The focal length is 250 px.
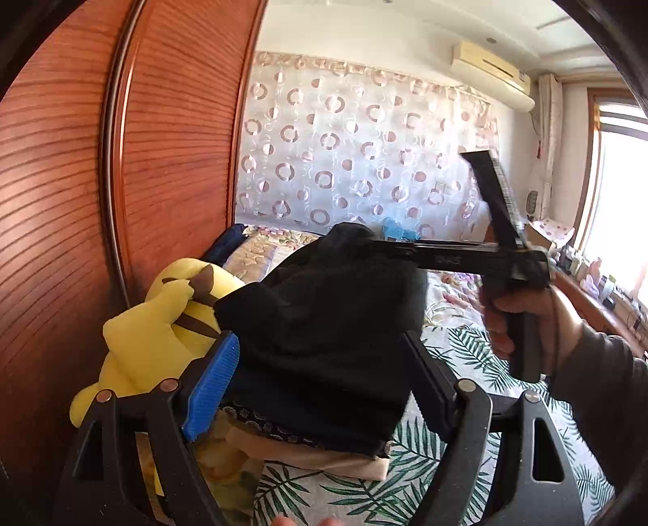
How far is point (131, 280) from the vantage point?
1.548ft

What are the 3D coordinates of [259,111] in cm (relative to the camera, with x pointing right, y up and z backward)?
(-44.1, 122.1, -157.1)

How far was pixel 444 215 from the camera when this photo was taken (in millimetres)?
1801

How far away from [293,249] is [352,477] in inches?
37.83

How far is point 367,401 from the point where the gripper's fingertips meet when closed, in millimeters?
62

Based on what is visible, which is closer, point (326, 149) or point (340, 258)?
point (340, 258)

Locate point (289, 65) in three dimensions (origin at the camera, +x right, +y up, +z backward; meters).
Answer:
(-0.217, 1.560, -1.394)

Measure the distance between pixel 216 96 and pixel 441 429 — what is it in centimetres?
96.5

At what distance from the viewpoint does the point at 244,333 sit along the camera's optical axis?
0.159 m

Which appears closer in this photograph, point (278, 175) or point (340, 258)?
point (340, 258)

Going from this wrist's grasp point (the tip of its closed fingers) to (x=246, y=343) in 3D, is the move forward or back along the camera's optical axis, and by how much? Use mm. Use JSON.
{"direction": "forward", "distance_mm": 28}

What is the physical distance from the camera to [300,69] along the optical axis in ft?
4.612

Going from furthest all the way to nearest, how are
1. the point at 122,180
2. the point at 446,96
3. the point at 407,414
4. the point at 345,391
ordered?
the point at 446,96 > the point at 122,180 > the point at 407,414 > the point at 345,391

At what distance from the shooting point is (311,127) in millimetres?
1608

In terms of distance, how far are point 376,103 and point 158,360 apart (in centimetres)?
193.4

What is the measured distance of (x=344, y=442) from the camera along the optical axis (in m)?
0.143

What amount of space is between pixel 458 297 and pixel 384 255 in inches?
37.34

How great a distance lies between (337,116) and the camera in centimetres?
156.1

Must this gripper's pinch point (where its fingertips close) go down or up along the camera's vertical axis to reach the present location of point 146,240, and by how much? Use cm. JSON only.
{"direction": "up", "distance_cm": 11.6}

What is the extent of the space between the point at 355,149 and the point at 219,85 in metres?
1.219

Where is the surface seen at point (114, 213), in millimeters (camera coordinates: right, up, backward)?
(-429, 126, -384)

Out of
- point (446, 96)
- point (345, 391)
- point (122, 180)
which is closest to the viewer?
point (345, 391)

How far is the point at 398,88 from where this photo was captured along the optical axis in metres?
1.417

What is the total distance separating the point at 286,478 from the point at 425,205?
1.987 metres

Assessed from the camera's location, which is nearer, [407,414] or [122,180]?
[407,414]

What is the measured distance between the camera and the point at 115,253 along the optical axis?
413 mm

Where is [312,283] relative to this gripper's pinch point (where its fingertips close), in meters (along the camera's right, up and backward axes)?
(-0.004, 0.026, -0.084)
